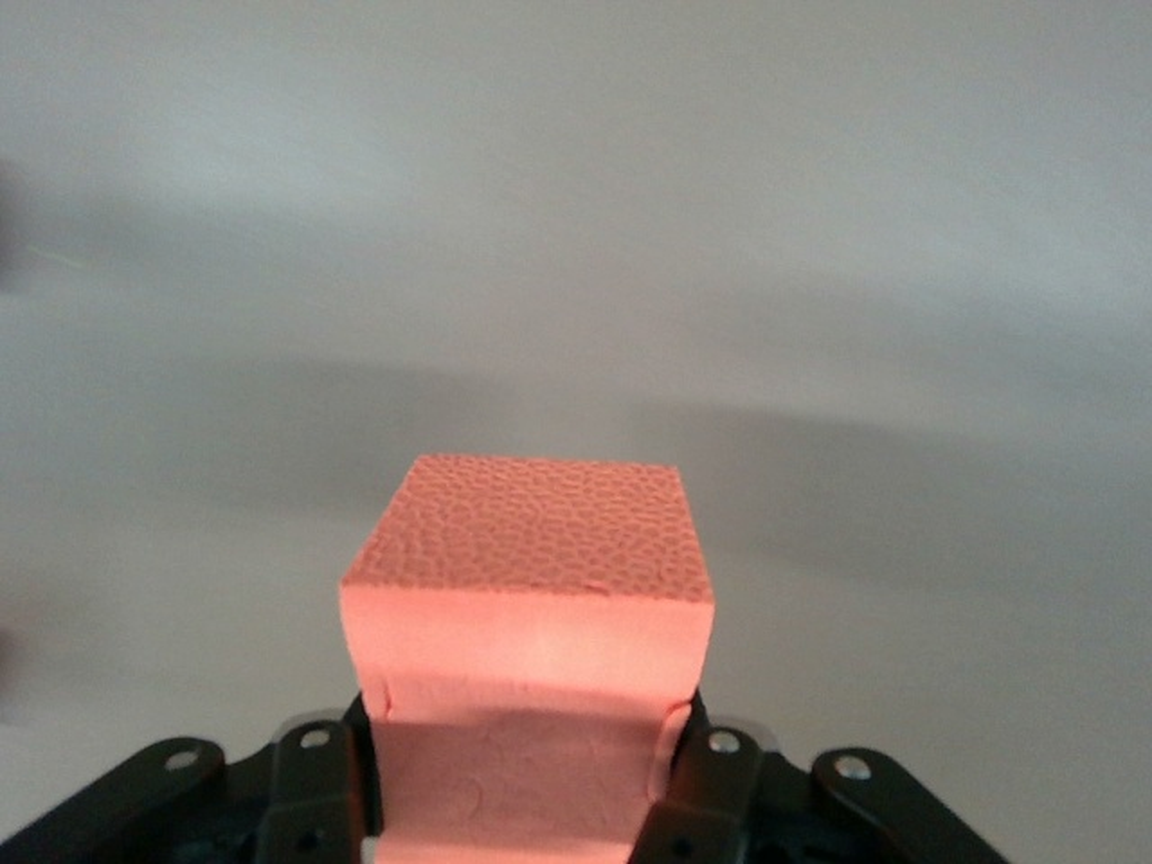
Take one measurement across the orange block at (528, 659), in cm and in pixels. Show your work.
Real size ≈ 5.8 cm
Edge pixels: (353, 659), (702, 659)
Size in pixels = 702 - 353 = 349 px
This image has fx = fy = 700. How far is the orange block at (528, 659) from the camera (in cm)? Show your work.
Depth = focal length * real size / size in pixels = 700 * 5.8 / 349 = 11.6 cm
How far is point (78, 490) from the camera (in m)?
0.344
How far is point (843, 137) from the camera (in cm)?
27.4
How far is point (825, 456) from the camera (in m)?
0.310
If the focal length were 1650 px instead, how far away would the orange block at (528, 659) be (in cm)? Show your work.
Depth = focal length * real size / size in pixels = 1650 * 5.8 / 349 = 27.4 cm
